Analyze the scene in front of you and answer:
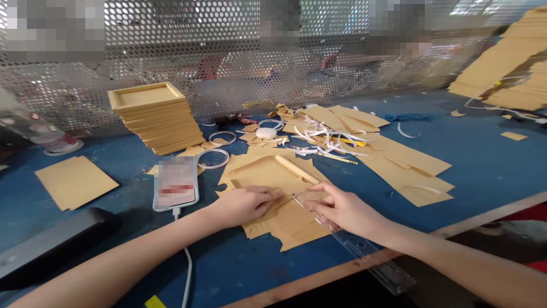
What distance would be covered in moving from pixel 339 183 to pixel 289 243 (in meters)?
0.196

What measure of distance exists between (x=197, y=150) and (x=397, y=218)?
19.04 inches

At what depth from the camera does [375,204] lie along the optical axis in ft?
1.086

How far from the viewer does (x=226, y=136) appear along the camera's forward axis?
488 mm

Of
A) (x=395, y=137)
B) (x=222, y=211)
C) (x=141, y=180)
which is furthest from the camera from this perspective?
(x=395, y=137)

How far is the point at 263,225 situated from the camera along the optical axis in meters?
0.270

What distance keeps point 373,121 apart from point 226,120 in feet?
1.661

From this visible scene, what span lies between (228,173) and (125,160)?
30.5cm

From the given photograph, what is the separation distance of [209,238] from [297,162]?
0.282 meters

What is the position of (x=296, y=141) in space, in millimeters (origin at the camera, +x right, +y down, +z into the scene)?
(64, -47, 486)

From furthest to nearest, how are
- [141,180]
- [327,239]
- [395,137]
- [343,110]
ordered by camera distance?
[343,110], [395,137], [141,180], [327,239]

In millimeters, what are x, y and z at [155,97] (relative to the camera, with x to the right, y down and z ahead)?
(-264, -168, 340)

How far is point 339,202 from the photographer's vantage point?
260mm

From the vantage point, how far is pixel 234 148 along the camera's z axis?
1.455 ft

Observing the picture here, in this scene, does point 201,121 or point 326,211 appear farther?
point 201,121

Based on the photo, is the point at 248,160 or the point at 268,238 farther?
the point at 248,160

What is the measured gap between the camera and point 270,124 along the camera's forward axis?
1.840 ft

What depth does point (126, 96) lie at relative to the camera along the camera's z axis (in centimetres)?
33.5

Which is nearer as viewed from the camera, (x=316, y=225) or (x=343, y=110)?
(x=316, y=225)

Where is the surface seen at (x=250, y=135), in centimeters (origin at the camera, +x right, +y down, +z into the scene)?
(-7.2, -7.6, 49.7)

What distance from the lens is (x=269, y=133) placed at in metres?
0.496

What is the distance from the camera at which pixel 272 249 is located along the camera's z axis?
0.240 m

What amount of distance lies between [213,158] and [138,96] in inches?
9.74
